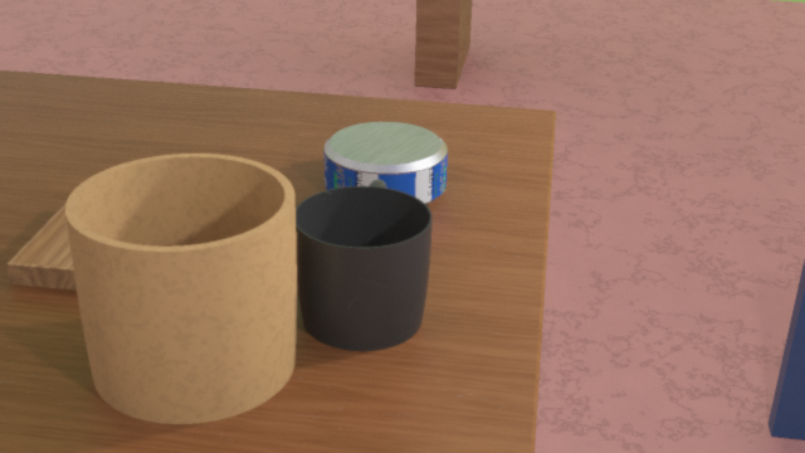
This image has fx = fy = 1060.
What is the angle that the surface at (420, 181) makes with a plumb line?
~0°.
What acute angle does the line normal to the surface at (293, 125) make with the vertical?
~0°.
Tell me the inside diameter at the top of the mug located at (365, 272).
~0.072 m.
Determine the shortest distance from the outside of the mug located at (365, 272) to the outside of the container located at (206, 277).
~0.006 m.
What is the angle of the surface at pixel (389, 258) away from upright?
~0°.
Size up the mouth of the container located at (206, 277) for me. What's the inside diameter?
~0.098 m.
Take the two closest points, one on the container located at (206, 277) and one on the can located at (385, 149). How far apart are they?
~0.141 m.
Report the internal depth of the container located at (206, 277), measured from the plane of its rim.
~0.092 m.
